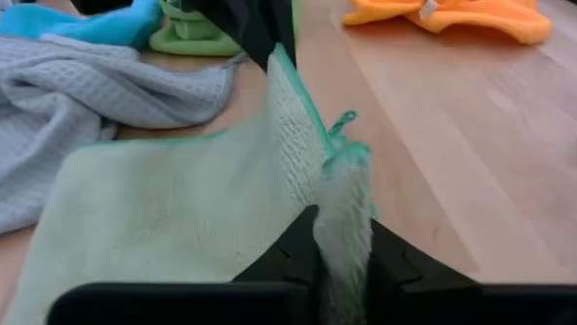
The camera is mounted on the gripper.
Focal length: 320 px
### For this image, is the spot at pixel column 438, row 290 less than 4 inches away from the camera? Format: JSON
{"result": true}

### closer to camera: the spot at pixel column 529, row 90 or the spot at pixel column 559, row 243? Format: JSON
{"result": "spot at pixel column 559, row 243"}

### Based on this photo, what's the distance between the spot at pixel column 391, row 199 and the spot at pixel column 559, row 243? (in inches) Format: JSON
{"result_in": 3.8}

